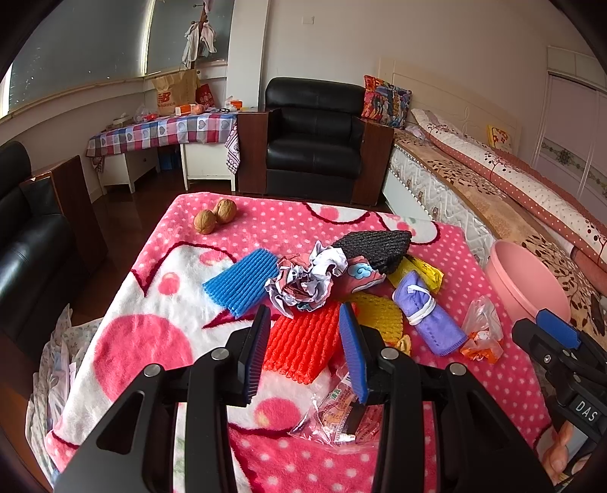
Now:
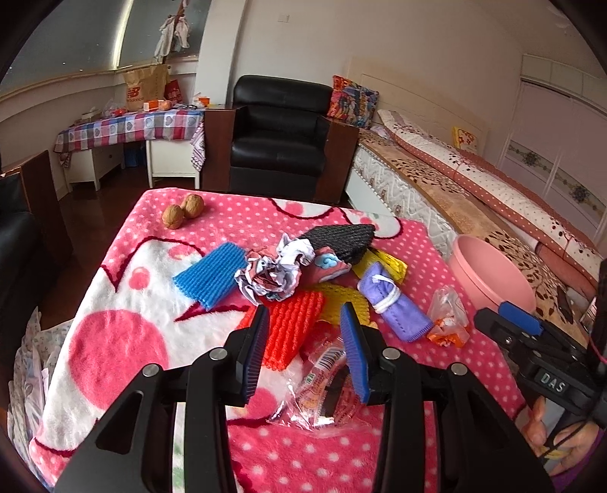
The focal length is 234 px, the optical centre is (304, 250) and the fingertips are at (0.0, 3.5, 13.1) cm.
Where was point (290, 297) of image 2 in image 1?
[321, 308]
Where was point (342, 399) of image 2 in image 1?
[366, 416]
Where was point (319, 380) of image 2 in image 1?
[344, 396]
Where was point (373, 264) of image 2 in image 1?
[409, 273]
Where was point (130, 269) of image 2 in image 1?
[160, 274]
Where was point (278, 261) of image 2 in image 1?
[310, 269]
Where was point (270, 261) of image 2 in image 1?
[301, 270]
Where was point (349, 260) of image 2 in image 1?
[384, 269]
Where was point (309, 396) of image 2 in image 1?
[333, 411]
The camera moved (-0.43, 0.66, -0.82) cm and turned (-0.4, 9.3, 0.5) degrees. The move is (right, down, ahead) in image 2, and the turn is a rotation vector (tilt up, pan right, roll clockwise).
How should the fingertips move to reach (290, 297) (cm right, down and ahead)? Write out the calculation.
Same point in image 1: (321, 308)
Lens distortion: small
With the camera's turn undone = (321, 308) rotated by (0.4, -9.3, -0.5) degrees = (283, 306)
Shift in y = 306 - 297 = 9 px, too small to triangulate
Depth ≈ 21.2 cm
Right of the camera = (x - centre x) × depth / focal length = (290 - 304) × 21.2 / 234 = -1.3 cm
Down from the camera = (y - centre y) × depth / focal length = (297 - 250) × 21.2 / 234 = 4.3 cm
From the fingertips = (right, down, depth) - fingertips = (-1.3, 4.3, 21.2) - (0.0, 3.5, 13.1) = (-1.3, 0.8, 8.1) cm
Between the fingers? no
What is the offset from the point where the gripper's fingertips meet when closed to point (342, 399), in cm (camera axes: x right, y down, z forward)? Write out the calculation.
Same point in image 1: (366, 416)
Lens distortion: too large to triangulate
Depth ≈ 14.0 cm
Right of the camera ≈ 2.7 cm
Down from the camera ≈ 10.6 cm
From the fingertips = (right, down, depth) - fingertips = (2.7, 10.6, 14.0) - (0.0, 3.5, 13.1) = (2.7, 7.1, 0.9) cm
Between the fingers? no
